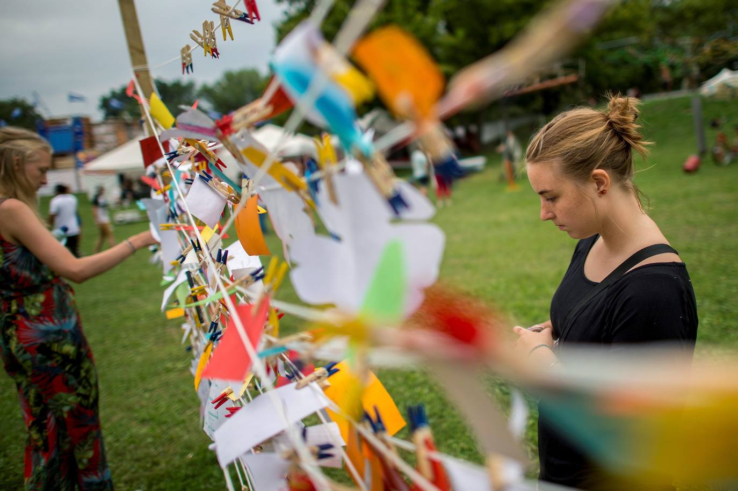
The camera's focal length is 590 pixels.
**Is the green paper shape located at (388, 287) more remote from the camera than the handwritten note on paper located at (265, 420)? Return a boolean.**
False

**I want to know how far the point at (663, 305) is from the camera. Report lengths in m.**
Approx. 0.822 m

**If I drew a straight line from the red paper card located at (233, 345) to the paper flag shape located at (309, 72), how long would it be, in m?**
Approx. 0.302 m

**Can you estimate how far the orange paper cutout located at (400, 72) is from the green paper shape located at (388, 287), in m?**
Approx. 0.166 m

